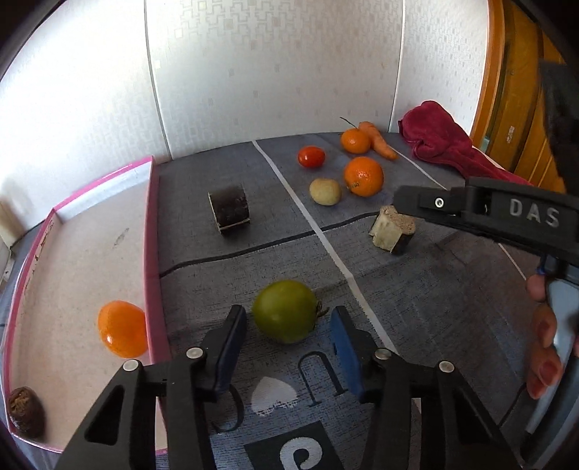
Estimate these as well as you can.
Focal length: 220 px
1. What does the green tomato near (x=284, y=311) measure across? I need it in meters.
~0.033 meters.
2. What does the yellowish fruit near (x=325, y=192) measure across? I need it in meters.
~0.029 meters.
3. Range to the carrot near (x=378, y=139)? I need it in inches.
~10.6 inches.
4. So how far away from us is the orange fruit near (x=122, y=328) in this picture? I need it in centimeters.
~8.9 centimeters.
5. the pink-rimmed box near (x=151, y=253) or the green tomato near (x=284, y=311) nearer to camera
The green tomato.
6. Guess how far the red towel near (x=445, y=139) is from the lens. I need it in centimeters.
~26.9 centimeters.
